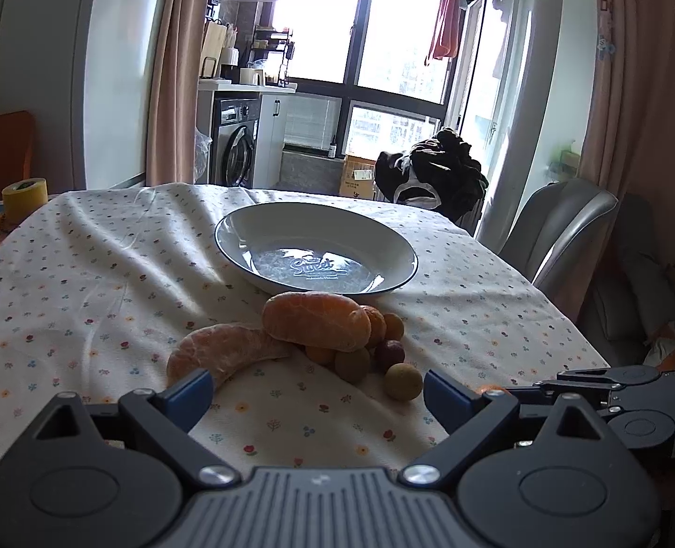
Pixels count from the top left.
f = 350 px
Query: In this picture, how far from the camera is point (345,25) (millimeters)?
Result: The depth is 2357 millimeters.
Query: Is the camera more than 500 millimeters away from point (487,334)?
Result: no
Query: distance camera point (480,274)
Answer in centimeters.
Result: The depth is 44.5 centimeters.
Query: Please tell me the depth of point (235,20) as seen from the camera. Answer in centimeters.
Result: Somewhere near 227.4 centimeters.
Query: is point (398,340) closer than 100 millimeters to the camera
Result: no
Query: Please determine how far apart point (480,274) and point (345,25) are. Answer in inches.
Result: Around 110.7 inches, point to point.
